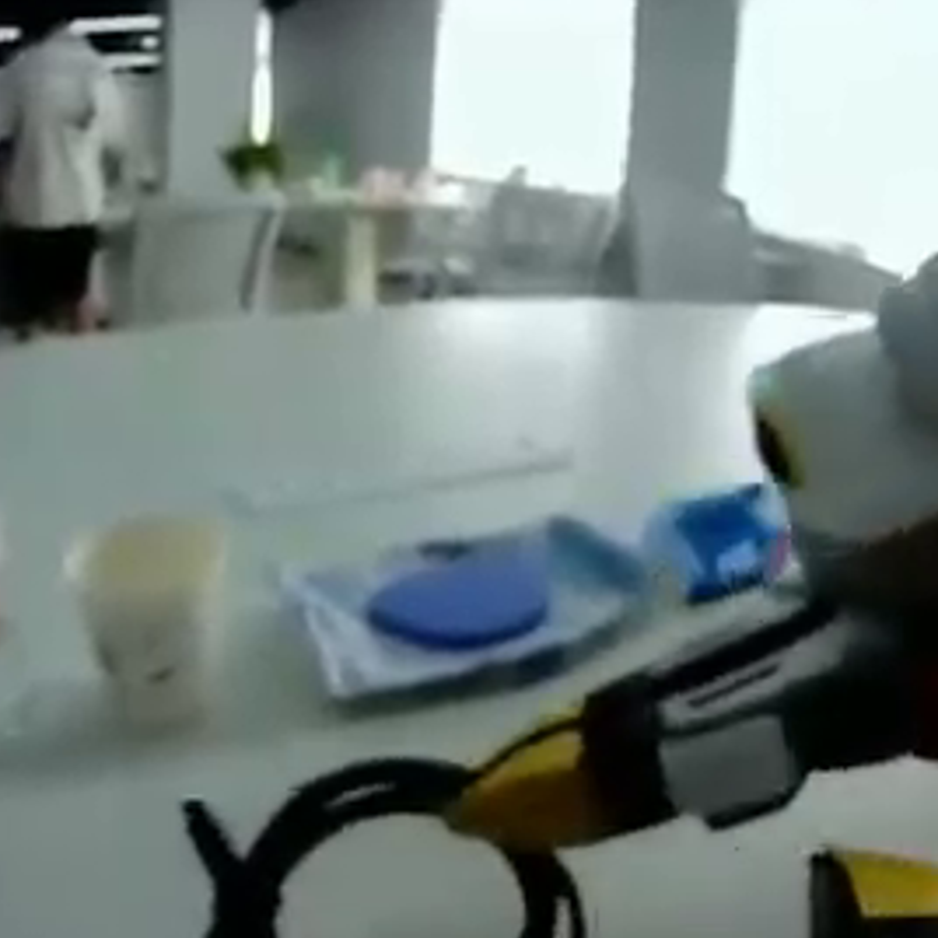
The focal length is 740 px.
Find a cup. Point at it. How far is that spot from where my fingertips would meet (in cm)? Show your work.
Where the fingertips would meet: pixel (359, 833), depth ~ 12.4 cm
Cup: pixel (145, 565), depth ~ 33.5 cm
Forward = object depth - fingertip depth = 33.5 - 12.4 = 21.1 cm
Right of the fingertips ~ -10.4 cm
Down from the fingertips ~ -4.2 cm
Distance = sqrt(forward**2 + right**2 + down**2) = sqrt(21.1**2 + (-10.4)**2 + (-4.2)**2) = 23.9 cm
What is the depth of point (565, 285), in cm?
259.8
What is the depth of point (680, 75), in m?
2.421
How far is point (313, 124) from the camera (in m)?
5.459
